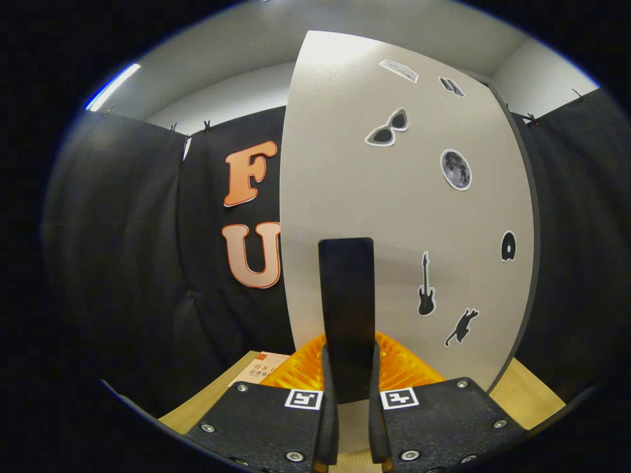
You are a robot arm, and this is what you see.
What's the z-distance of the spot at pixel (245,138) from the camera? 878mm
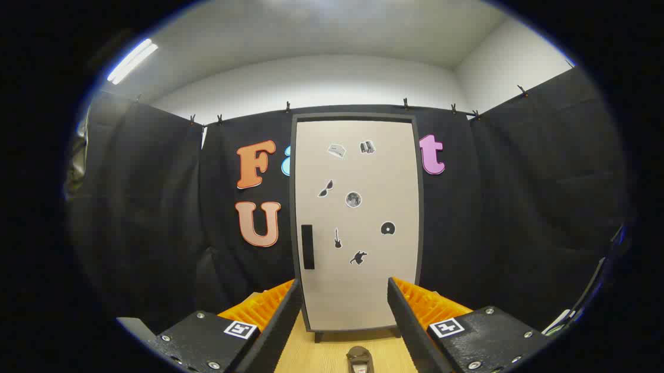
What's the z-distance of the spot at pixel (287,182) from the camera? 1058mm
